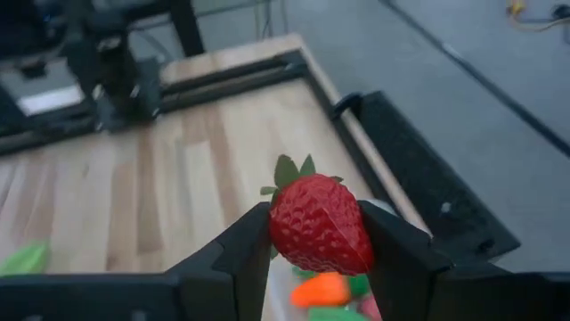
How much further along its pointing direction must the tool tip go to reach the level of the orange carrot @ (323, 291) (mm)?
166 millimetres forward.
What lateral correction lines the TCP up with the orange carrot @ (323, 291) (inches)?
About 1.3 inches right.
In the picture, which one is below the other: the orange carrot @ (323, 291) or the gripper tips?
In the picture, the orange carrot @ (323, 291) is below the gripper tips.
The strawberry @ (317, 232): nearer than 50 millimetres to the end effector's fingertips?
Yes.
